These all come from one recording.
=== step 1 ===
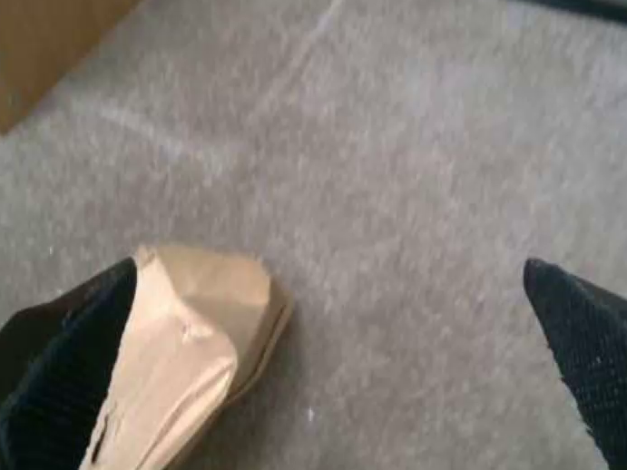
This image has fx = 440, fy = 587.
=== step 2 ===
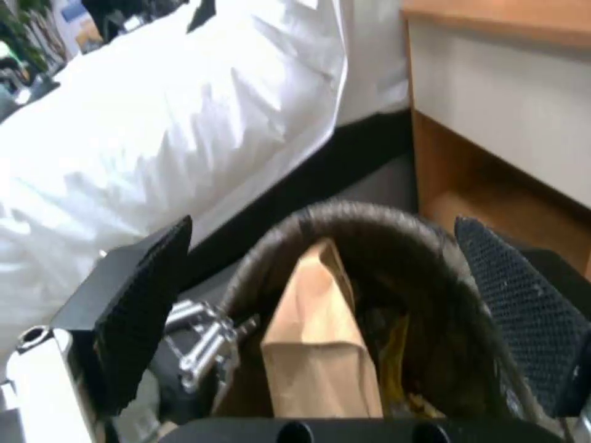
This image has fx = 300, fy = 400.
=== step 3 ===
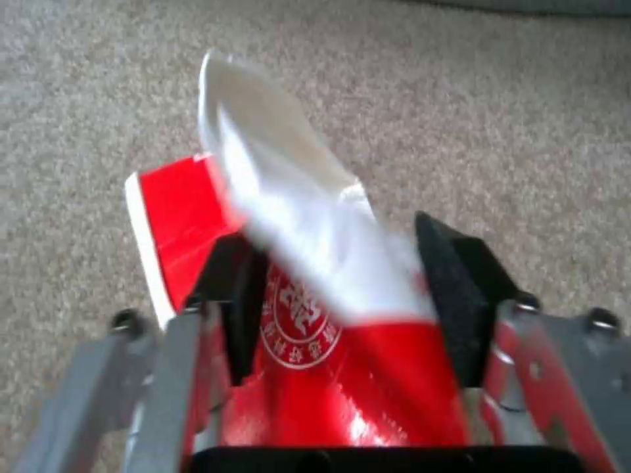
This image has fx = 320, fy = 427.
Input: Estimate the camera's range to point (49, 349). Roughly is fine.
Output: I'd estimate 12 centimeters.
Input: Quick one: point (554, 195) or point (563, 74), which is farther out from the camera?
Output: Point (563, 74) is farther.
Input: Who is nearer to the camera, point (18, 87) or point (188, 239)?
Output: Point (188, 239), I think.
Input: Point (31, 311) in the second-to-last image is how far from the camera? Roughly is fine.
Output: Estimated at 63 centimeters.
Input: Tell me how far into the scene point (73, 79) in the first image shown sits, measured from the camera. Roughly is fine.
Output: 40 centimeters.
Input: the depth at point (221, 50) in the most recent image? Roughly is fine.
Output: Estimated at 19 centimeters.
